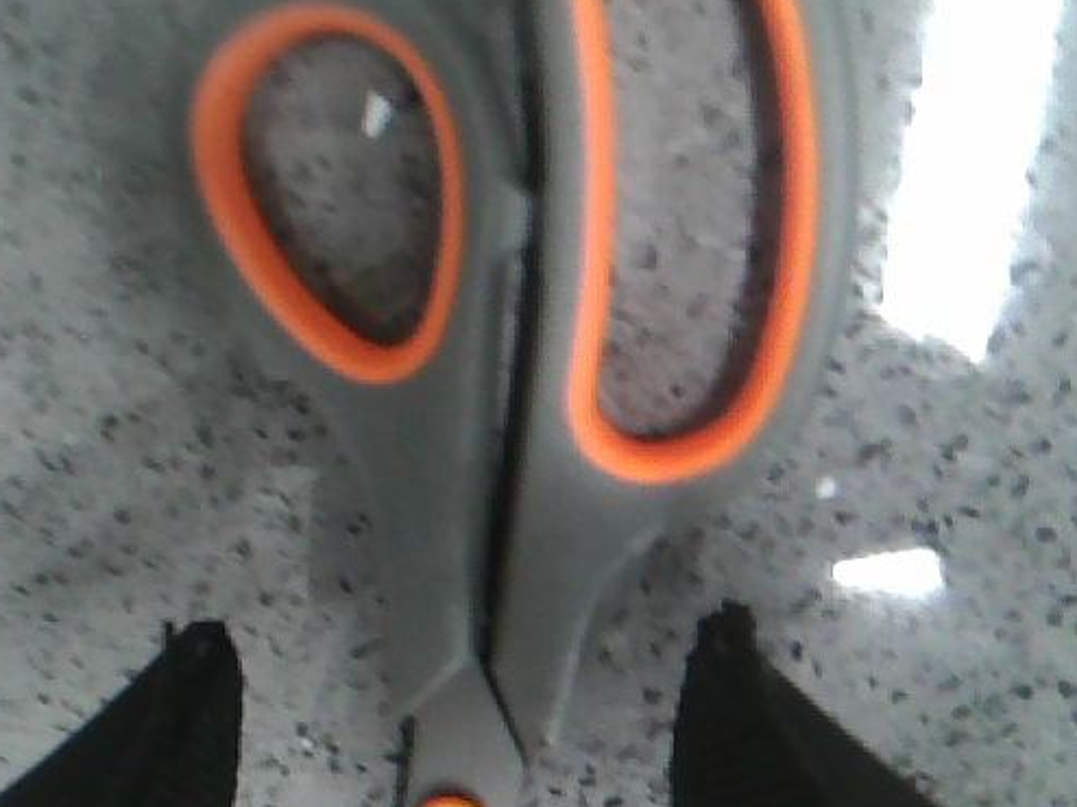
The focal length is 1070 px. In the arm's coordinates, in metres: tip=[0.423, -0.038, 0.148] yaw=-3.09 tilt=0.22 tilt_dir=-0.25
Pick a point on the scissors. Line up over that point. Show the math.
Scissors: pixel (506, 354)
Where the gripper would land: (486, 631)
Offset right in the picture ≈ -0.001 m
Offset up in the picture ≈ 0.033 m
Picture right, in the arm's axes = (cos(yaw), sin(yaw)) = (cos(-3.09), sin(-3.09)) = (-0.999, -0.052)
Picture up, in the arm's axes = (-sin(yaw), cos(yaw)) = (0.052, -0.999)
Move = offset right * picture right + offset up * picture up = -0.001 * (-0.999, -0.052) + 0.033 * (0.052, -0.999) = (0.003, -0.033) m
Target = tip + move = (0.423, -0.038) + (0.003, -0.033) = (0.426, -0.071) m
Length of the move = sqrt(0.003^2 + (-0.033)^2) = 0.033 m
Lined up to begin with (within 0.02 m)? 0.033 >= 0.02, so no
